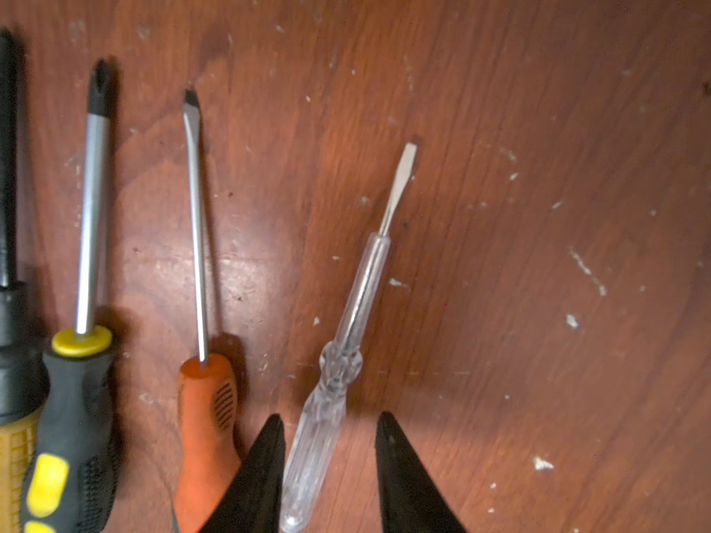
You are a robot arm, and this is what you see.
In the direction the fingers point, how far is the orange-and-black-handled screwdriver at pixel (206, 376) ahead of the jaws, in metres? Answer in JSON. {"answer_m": 0.005}
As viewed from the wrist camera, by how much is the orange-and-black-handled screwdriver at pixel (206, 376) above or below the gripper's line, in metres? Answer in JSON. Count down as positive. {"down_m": -0.018}
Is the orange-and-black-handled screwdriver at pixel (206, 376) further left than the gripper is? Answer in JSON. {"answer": true}
